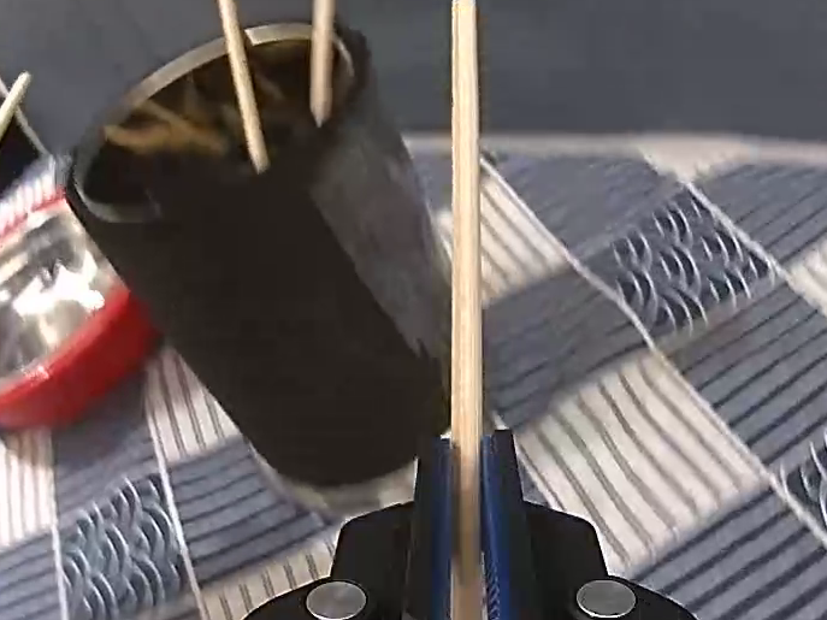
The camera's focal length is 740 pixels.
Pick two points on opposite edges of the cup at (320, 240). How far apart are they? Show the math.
Actual span ~ 9.7 cm
Edge pixels: (171, 343), (415, 175)
Apparent span = sqrt((415 - 171)**2 + (343 - 175)**2) = 296 px
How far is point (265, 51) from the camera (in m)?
0.253
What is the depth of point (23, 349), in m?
0.402
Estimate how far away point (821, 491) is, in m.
0.241
